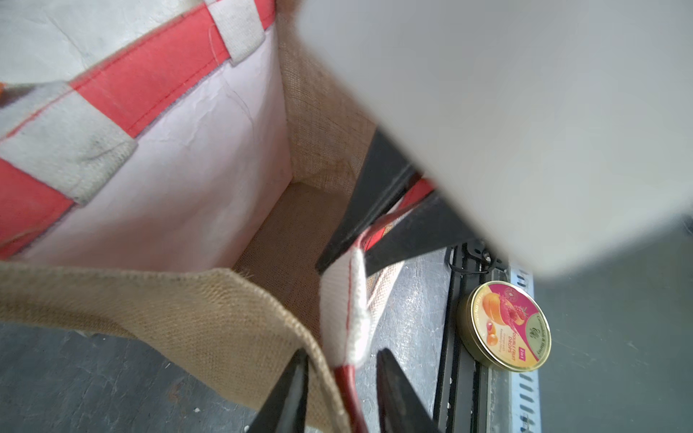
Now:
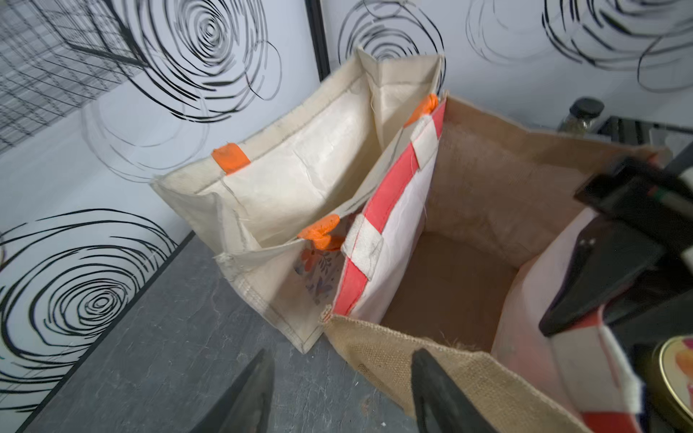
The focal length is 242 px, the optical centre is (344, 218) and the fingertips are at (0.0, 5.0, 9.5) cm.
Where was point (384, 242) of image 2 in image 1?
[142, 150]
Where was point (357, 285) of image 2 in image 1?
[29, 207]
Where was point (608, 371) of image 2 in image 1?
[346, 309]
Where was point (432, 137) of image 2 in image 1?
[250, 15]
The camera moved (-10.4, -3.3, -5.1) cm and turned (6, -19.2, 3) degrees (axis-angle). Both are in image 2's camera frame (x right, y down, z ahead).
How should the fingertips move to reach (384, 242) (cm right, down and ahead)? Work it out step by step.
Match in image 1: (142, 150)
Lens distortion: small
Without the rotation = (142, 150) rotated by (-6, 19.2, -3) degrees = (253, 193)
Disparity in x = 253 - 384 = -131 px
Pixels from centre = 253 - 344 = -91 px
Depth = (focal length * move right - pixels from centre * move ahead) / disparity = (242 * (-10.4) - (-91) * (-5.1)) / (-131) = (-2516.8 - 464.1) / (-131) = -2980.9 / (-131) = 22.8 cm
Right of the camera ~ 3.8 cm
Down from the camera ~ 2.1 cm
From the fingertips = (right, down, depth) - fingertips = (3.8, 2.1, 22.8) - (0.0, 5.0, 9.5) = (3.8, -2.9, 13.3) cm
Between the fingers? no
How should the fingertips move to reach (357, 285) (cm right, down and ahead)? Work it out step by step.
Match in image 1: (29, 207)
Lens distortion: small
Without the rotation = (29, 207) rotated by (-6, 19.2, -3) degrees = (185, 242)
Disparity in x = 185 - 357 = -172 px
Pixels from centre = 185 - 344 = -159 px
Depth = (focal length * move right - pixels from centre * move ahead) / disparity = (242 * (-10.4) - (-159) * (-5.1)) / (-172) = (-2516.8 - 810.9) / (-172) = -3327.7 / (-172) = 19.3 cm
Right of the camera ~ 1.0 cm
Down from the camera ~ 5.0 cm
From the fingertips = (right, down, depth) - fingertips = (1.0, 5.0, 19.3) - (0.0, 5.0, 9.5) = (1.0, 0.0, 9.8) cm
Between the fingers? no
